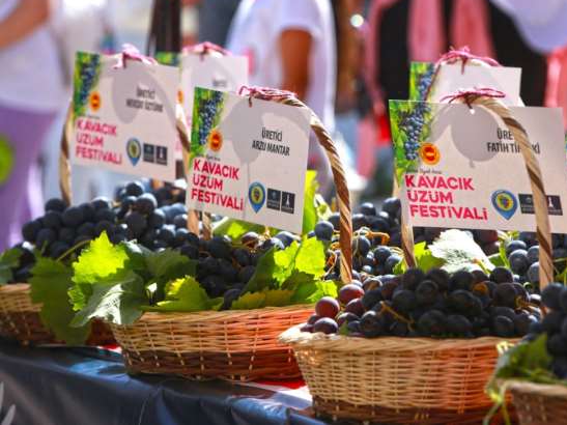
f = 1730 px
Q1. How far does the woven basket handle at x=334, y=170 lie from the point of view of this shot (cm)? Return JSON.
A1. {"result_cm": 167.2}

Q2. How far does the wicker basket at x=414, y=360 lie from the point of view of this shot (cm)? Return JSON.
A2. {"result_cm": 146.8}

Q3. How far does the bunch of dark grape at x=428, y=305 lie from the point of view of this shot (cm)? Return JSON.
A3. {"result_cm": 149.1}

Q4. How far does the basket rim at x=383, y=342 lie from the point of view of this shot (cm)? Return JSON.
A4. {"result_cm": 146.7}

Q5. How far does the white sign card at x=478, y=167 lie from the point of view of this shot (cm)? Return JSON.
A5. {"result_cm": 160.5}

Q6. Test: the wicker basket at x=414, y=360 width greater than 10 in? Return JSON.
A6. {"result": false}

